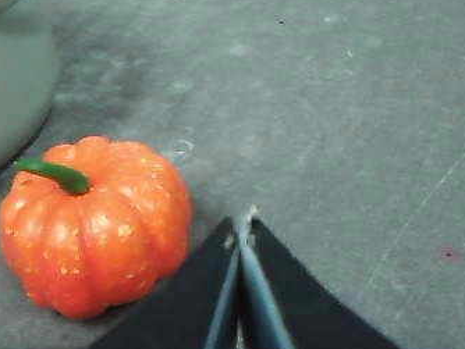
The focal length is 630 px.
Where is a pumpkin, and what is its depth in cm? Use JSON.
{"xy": [95, 217], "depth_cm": 25.1}
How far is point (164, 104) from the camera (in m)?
0.421
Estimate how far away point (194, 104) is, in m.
0.418
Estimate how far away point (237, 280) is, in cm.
11.2
